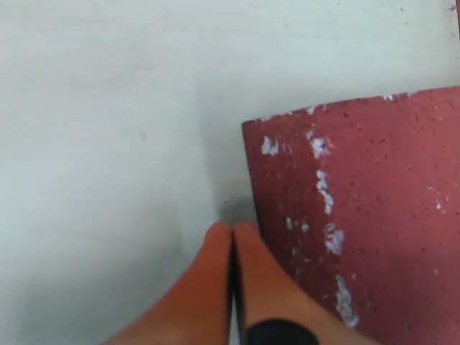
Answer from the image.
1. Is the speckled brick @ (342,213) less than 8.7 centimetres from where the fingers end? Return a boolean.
true
